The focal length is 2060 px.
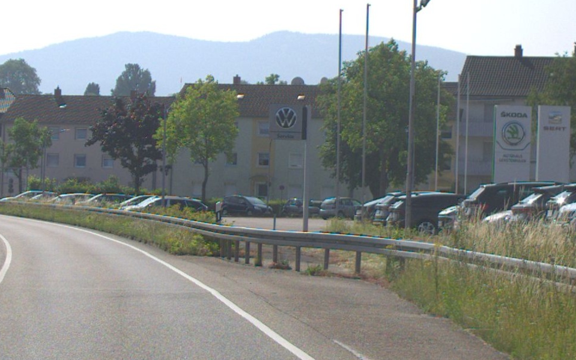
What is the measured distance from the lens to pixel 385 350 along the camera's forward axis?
68.3 feet

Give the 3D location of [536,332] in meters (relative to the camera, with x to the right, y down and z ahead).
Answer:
(2.60, 1.59, 21.62)

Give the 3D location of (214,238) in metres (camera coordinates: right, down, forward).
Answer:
(-1.88, 1.49, 52.50)

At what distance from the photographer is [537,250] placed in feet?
89.2

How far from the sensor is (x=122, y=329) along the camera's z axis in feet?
78.4

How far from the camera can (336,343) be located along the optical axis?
72.0ft

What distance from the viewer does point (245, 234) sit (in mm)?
47844

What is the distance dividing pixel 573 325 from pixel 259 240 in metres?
26.7

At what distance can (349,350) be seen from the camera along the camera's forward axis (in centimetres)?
2090

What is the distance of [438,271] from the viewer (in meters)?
33.9

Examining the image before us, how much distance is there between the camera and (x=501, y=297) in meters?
25.3

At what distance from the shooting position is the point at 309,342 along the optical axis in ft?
72.0

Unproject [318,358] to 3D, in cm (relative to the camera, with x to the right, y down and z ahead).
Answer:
(29, 169, 1962)
